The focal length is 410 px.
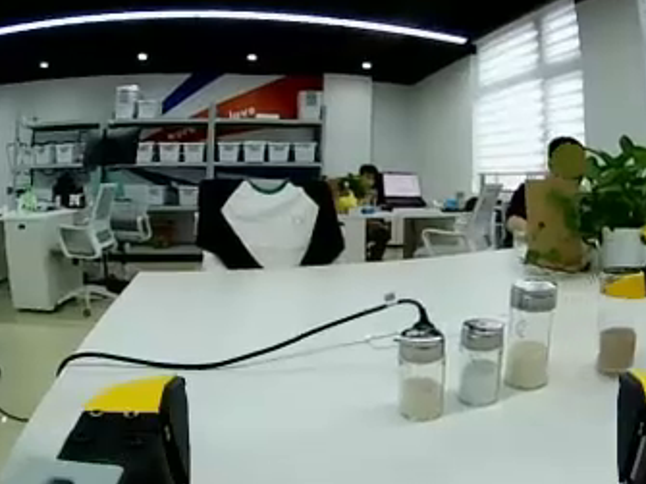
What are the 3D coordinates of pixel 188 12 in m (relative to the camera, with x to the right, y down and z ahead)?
(-1.308, -1.966, 3.069)

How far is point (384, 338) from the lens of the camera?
603 mm

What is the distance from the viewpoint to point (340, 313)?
73.0 cm

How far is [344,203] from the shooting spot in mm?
3126

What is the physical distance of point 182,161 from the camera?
4.83 m

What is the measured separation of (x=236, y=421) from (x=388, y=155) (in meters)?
5.44

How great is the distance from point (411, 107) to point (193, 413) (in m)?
5.76

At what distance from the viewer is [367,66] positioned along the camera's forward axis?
5.11m

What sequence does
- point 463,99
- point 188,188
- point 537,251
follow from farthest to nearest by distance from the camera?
point 188,188, point 463,99, point 537,251

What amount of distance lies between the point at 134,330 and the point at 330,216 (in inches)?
32.25

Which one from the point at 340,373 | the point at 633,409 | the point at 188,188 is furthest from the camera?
the point at 188,188

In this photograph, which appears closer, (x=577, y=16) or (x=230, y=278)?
(x=230, y=278)

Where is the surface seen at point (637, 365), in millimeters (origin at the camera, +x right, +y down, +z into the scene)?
(388, 174, 387)

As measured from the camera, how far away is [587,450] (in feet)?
0.88

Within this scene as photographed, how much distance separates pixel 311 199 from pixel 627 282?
1067 mm

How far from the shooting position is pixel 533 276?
930 millimetres

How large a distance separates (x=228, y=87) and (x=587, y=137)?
4.41 m

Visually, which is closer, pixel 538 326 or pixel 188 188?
pixel 538 326

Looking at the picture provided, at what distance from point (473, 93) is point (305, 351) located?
14.276ft

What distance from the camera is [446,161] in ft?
15.77

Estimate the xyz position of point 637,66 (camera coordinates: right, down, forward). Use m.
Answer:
(2.118, -1.192, 1.962)

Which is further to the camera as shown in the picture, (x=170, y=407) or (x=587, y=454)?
(x=587, y=454)

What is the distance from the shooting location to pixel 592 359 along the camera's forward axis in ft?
1.43
